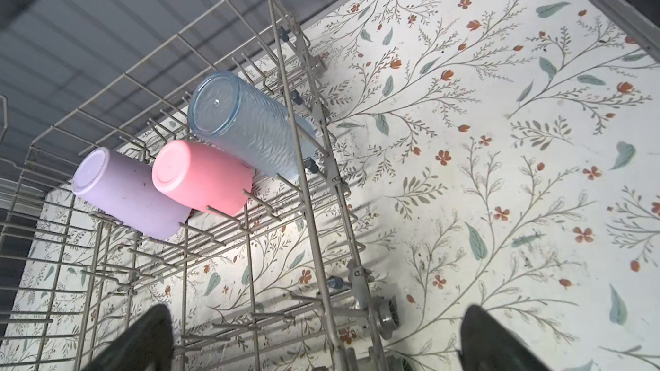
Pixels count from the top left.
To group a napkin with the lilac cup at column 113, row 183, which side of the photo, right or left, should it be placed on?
left

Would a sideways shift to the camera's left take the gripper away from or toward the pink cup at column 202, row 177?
toward

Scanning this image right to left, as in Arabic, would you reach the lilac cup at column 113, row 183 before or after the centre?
after

